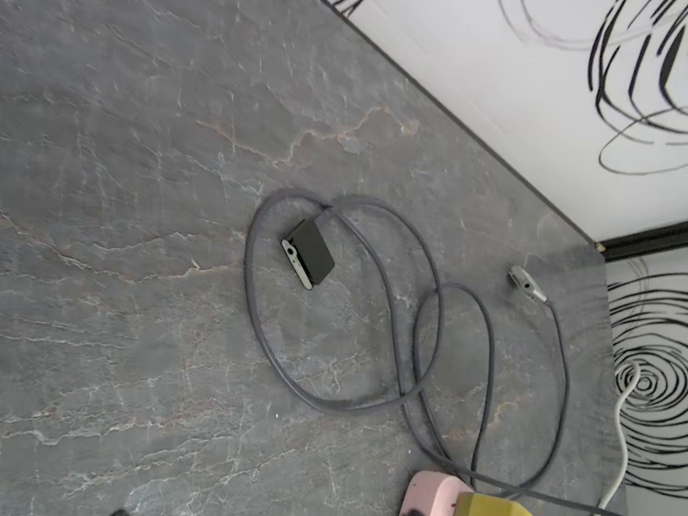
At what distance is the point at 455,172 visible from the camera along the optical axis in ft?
1.601

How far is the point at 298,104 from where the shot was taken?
33.6 cm

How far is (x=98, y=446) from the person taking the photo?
179 millimetres

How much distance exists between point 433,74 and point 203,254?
37.2 cm

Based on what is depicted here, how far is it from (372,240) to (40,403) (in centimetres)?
27.0

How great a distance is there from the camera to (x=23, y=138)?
0.613ft

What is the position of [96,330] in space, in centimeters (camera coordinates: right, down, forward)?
(-13.0, 3.5, 19.1)

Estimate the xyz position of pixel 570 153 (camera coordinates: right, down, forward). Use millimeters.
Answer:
(289, -126, 619)

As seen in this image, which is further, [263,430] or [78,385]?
[263,430]

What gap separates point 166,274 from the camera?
0.739 feet

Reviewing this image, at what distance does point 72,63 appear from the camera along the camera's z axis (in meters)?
0.214

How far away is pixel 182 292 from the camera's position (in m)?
0.230

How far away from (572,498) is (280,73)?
21.61 inches

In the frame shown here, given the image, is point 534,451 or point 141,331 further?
point 534,451

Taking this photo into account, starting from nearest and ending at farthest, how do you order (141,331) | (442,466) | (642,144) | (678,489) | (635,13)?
(141,331)
(442,466)
(635,13)
(642,144)
(678,489)

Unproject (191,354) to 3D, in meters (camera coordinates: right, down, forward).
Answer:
(-0.091, 0.054, 0.225)

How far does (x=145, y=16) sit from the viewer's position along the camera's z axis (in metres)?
0.254

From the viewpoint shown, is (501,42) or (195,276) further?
(501,42)

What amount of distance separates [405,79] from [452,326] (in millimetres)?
243

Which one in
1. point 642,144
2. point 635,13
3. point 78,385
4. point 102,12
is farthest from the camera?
point 642,144

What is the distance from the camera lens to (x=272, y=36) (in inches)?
13.07

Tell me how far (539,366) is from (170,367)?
1.514 feet

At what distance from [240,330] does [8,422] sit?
0.132 meters
